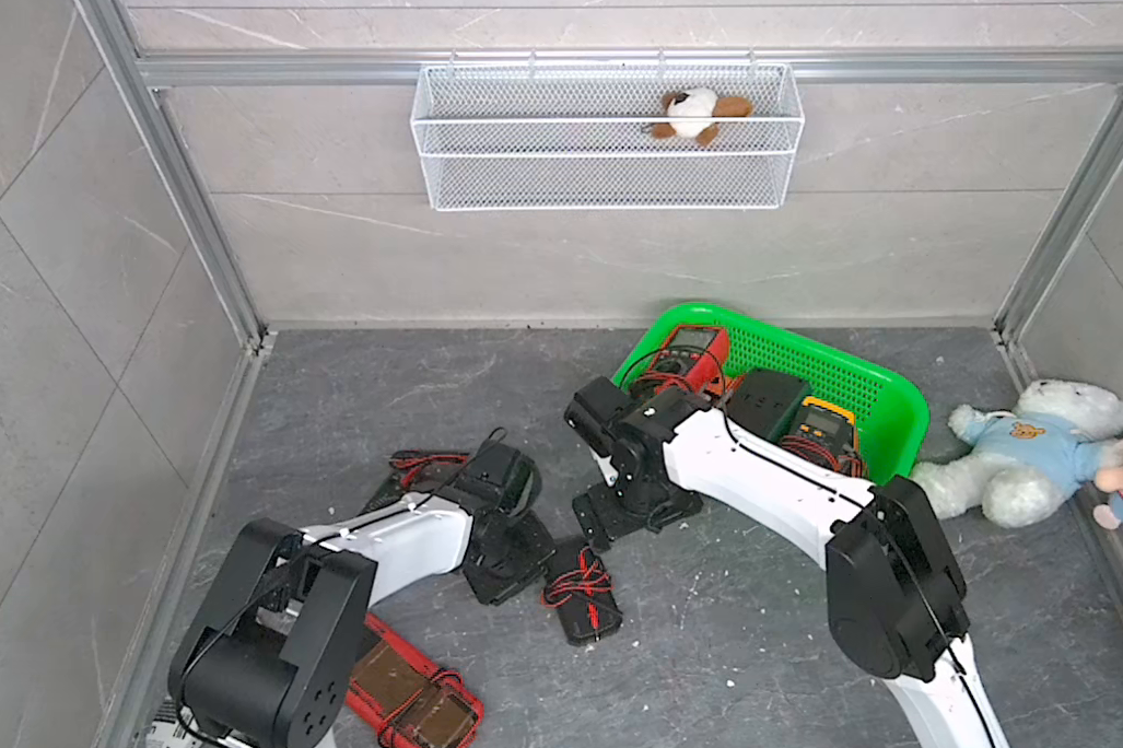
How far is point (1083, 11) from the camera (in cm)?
90.3
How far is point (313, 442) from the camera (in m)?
1.10
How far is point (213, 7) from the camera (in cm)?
89.9
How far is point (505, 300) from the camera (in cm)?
123.1
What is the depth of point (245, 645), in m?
0.50
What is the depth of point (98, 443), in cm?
89.3
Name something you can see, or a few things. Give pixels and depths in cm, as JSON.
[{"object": "small brown white plush", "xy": [688, 113], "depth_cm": 89.0}]
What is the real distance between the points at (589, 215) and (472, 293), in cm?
22.8
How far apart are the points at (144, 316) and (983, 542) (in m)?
1.09
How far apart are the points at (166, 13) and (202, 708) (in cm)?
78.1
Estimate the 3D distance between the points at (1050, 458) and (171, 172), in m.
1.15
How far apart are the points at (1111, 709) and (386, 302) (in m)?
1.07
